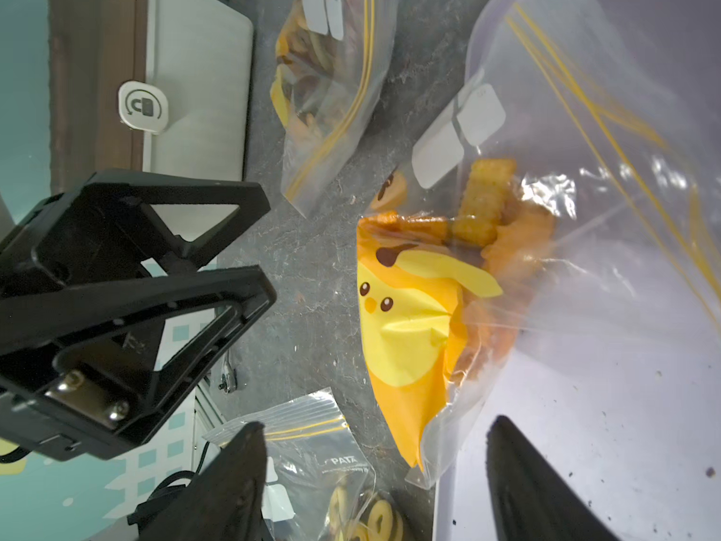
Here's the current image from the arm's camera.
* **the surface at (614,21) camera distance:** 15.4 centimetres
* **camera depth of the surface at (220,125):** 46.8 centimetres
* **less depth (the surface at (56,300) vs the surface at (76,496)):** the surface at (56,300)
* **farther object (the surface at (224,139) | the surface at (547,491)):** the surface at (224,139)
